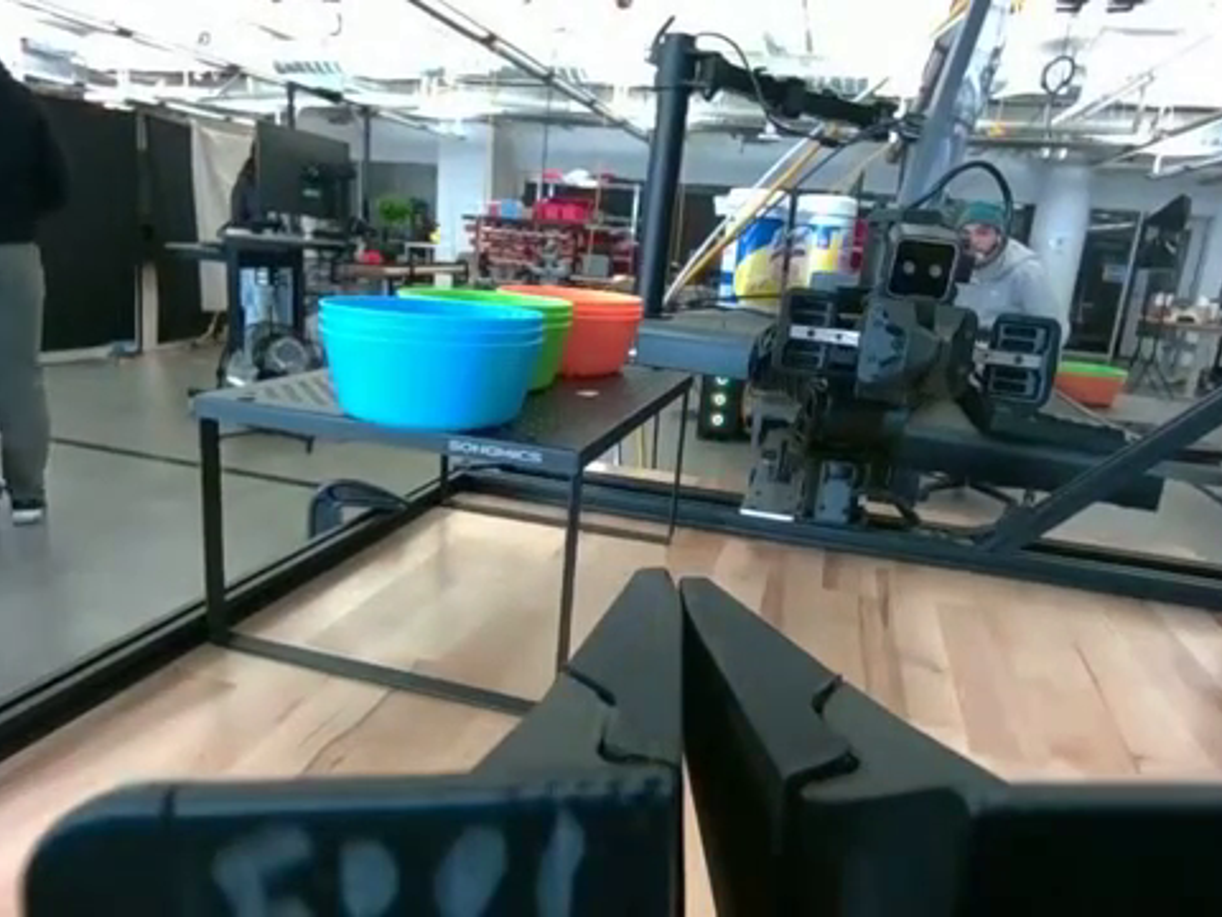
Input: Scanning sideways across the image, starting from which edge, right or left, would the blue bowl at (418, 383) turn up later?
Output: right
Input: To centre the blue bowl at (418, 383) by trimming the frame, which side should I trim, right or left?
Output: right
